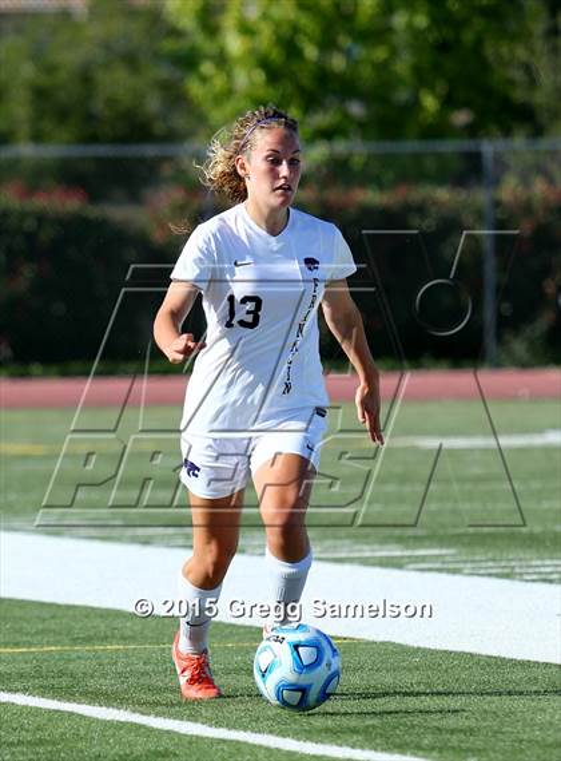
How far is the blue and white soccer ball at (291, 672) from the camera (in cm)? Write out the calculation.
Edges: (253, 667), (341, 667)
Real span ≈ 30.4 cm
Span in the image = 341 − 253 = 88 px
Focal length ≈ 3860 px
Depth = focal length × real span ÷ span in the image = 3860 × 30.4 ÷ 88 = 1333.5 cm
